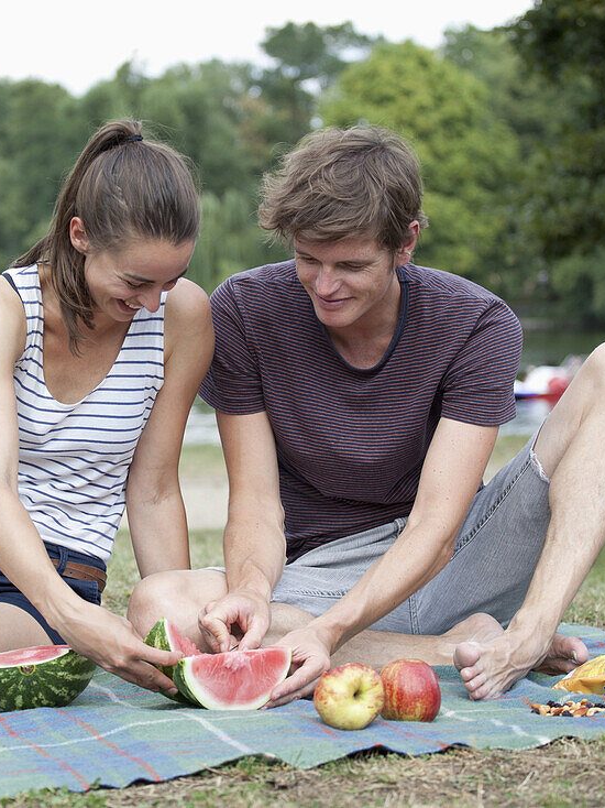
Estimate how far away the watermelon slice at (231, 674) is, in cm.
318.0
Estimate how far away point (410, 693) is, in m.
3.098
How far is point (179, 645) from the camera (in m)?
3.275
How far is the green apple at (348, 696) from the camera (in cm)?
297.5
